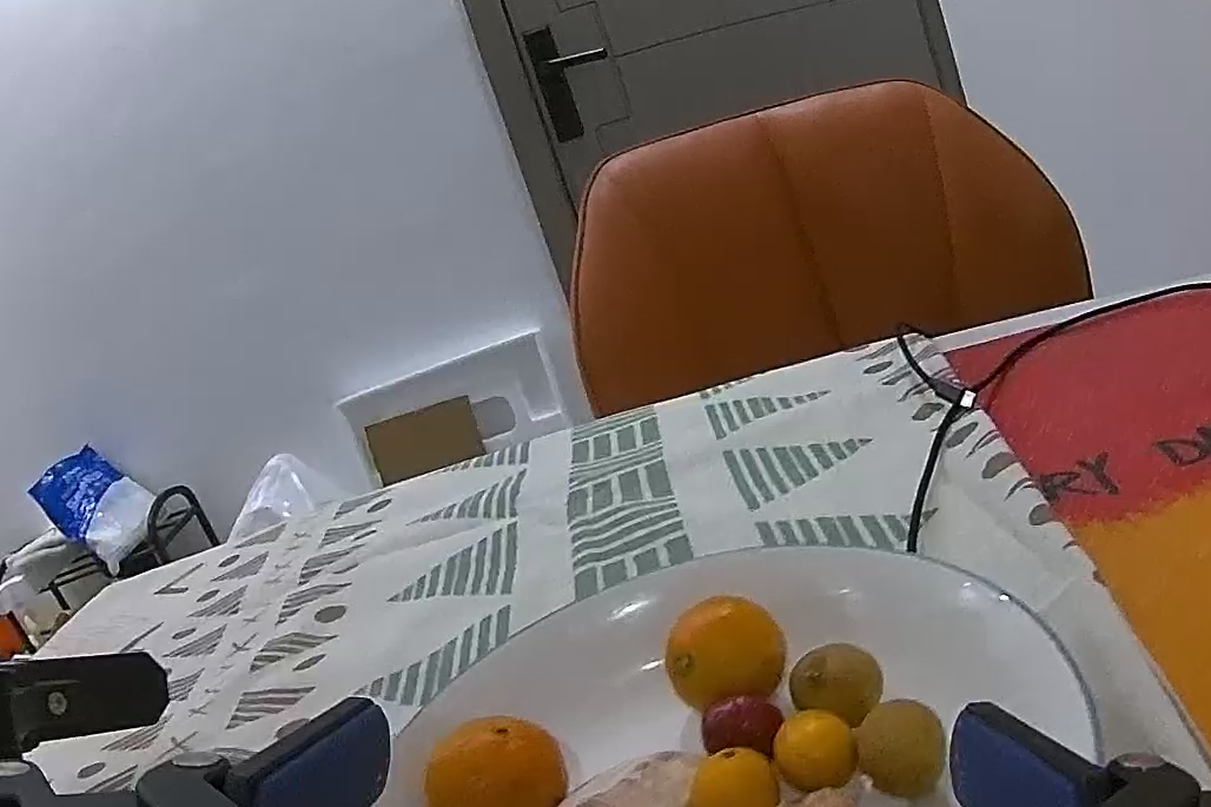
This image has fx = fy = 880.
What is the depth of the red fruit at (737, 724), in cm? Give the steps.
Physical size ≈ 2.3 cm
Opposite edges: (701, 723), (780, 726)
Apparent size = √((780 - 701)² + (726 - 723)²) = 79 px
Distance from the camera = focal length · physical size / apparent size = 880 · 2.3 / 79 = 25.6 cm
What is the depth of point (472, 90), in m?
1.55
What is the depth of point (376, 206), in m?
1.64
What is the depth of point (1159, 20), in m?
0.82
